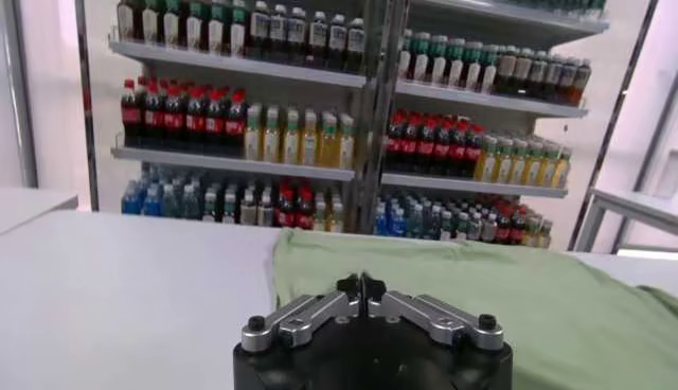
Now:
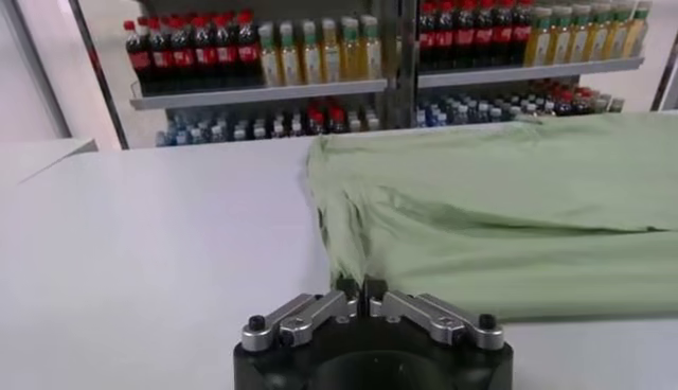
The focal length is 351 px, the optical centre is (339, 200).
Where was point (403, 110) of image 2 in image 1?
[366, 200]
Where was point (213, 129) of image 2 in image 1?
[186, 188]
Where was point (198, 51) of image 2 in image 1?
[188, 117]
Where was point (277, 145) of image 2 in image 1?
[248, 232]
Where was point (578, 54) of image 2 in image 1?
[517, 178]
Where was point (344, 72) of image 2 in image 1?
[318, 159]
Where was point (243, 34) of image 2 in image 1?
[232, 110]
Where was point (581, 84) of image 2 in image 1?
[520, 201]
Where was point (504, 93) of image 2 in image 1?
[456, 199]
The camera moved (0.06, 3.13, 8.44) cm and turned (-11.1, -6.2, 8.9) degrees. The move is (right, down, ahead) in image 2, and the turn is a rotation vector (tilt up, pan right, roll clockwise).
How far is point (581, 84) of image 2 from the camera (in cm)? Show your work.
Same point in image 1: (520, 201)
Lens distortion: small
With the camera's turn undone = (520, 201) rotated by (11.1, 6.2, -8.9) degrees = (569, 96)
Parallax in x = 569 − 581 = -12 px
Pixels from centre = 569 − 339 = 230 px
Depth = (focal length × move right − pixels from centre × move ahead) ÷ parallax = (351 × 0.06 − 230 × 8.44) ÷ (-12) = (21.06 − 1941.2) ÷ (-12) = -1920.14 ÷ (-12) = 160.0 cm
